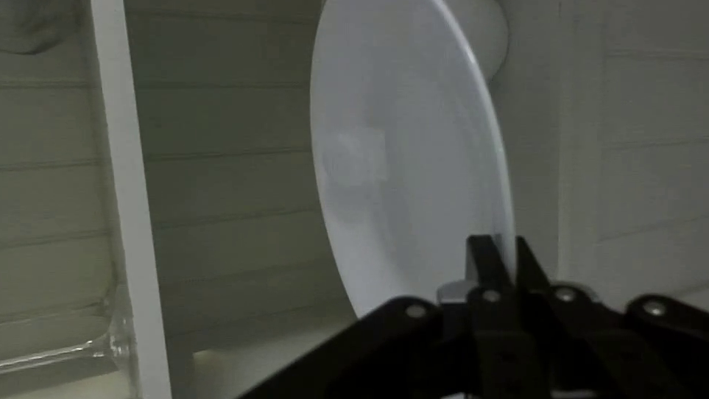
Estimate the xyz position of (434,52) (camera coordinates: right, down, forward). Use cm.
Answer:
(2.8, -5.1, 18.8)

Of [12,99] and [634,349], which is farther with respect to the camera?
[12,99]

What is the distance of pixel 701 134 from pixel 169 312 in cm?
50.5

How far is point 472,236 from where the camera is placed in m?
0.16

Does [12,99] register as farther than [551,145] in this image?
Yes

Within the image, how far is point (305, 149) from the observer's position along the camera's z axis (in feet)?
1.88

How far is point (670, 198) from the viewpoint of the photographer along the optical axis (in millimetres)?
416

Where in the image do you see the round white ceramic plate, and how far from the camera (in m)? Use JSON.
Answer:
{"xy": [404, 135], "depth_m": 0.229}

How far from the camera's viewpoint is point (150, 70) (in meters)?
0.50

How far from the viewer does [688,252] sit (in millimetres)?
441

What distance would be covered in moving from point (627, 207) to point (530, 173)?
8.8 cm

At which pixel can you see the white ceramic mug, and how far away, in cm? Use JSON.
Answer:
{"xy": [479, 23], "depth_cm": 36.2}

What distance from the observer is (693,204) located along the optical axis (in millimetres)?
434

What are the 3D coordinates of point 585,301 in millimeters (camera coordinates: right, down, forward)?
(54, 24, 121)

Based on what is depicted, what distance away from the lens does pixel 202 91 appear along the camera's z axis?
1.699ft

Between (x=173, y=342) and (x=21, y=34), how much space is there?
28.9cm

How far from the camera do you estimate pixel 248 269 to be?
56.7 centimetres

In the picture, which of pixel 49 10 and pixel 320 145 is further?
pixel 49 10

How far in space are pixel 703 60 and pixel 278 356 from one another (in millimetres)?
433
